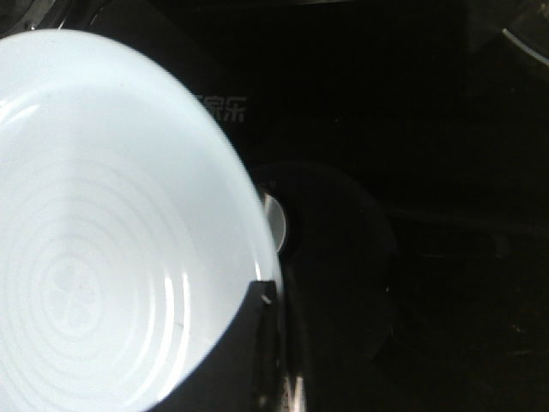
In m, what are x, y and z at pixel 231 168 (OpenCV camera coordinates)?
(-0.012, -0.008, 0.120)

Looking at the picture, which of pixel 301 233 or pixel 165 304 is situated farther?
pixel 301 233

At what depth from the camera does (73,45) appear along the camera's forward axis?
0.132 metres

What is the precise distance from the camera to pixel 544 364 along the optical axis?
17.6 centimetres

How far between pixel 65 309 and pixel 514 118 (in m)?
0.198

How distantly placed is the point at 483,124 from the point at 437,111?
0.069 ft

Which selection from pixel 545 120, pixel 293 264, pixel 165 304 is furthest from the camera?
pixel 293 264

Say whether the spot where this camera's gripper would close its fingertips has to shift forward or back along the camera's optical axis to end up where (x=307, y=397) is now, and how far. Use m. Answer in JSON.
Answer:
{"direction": "back", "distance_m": 0.053}

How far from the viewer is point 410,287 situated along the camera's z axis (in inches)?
7.89

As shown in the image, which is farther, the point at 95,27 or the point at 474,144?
the point at 95,27

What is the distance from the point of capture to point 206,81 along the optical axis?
0.847ft

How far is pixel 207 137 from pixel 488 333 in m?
0.150

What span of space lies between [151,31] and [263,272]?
0.729ft

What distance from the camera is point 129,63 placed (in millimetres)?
127

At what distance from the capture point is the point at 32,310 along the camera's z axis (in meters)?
0.151

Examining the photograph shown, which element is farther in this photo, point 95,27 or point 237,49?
point 95,27

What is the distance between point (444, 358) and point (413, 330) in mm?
17

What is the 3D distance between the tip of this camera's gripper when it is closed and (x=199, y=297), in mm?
30

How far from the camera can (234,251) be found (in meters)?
0.125

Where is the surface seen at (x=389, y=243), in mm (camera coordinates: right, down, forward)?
(57, 23, 206)

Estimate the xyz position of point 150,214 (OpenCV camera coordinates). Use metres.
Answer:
(-0.039, 0.006, 0.137)

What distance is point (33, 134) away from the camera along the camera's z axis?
149 millimetres

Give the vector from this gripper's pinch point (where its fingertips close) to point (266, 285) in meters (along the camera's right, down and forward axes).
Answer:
(-0.004, -0.009, -0.009)

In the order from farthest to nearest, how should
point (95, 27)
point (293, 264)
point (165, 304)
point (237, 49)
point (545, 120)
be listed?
point (95, 27) > point (237, 49) > point (293, 264) > point (545, 120) > point (165, 304)

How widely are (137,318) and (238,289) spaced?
0.038 meters

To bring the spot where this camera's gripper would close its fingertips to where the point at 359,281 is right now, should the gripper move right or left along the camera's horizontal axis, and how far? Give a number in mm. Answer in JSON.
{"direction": "right", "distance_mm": 41}

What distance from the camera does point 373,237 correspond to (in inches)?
8.25
